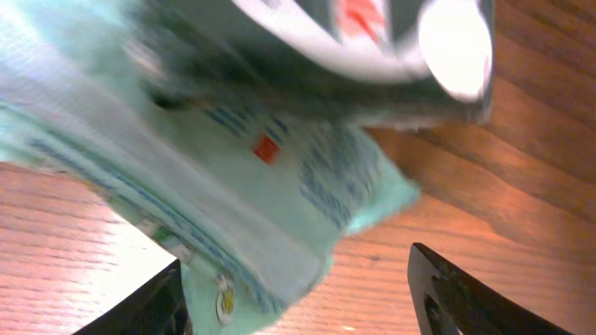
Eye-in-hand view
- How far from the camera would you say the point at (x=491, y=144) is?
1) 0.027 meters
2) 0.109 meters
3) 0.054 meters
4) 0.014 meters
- 2)
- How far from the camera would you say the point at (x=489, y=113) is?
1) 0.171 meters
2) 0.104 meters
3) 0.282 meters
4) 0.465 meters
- 2)
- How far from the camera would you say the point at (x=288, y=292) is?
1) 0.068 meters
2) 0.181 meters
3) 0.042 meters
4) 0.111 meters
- 4)
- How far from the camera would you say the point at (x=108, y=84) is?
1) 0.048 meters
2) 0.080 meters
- 2)
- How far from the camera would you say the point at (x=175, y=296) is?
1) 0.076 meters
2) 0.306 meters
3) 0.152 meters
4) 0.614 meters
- 1)
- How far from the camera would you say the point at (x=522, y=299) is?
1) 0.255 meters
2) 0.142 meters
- 2)
